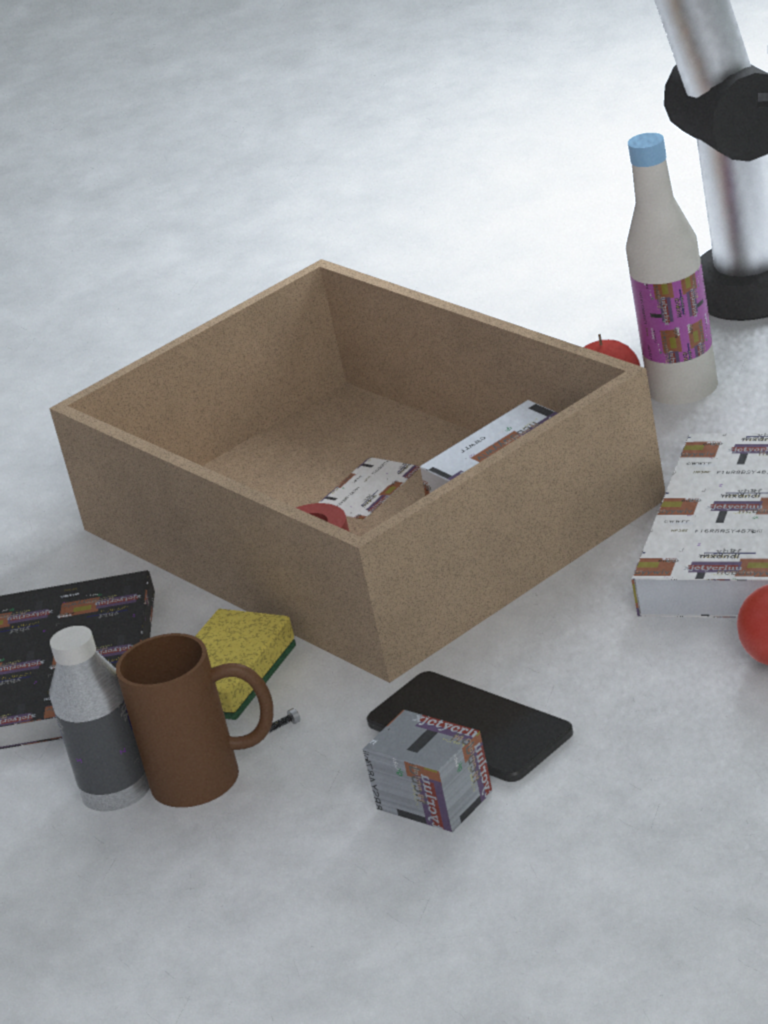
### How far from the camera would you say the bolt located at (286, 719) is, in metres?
around 1.96 metres

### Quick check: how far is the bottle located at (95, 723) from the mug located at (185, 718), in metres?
around 0.07 metres

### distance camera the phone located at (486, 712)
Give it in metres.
around 1.92 metres

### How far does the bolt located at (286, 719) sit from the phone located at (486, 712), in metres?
around 0.15 metres

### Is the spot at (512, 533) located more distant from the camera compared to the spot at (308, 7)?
nope

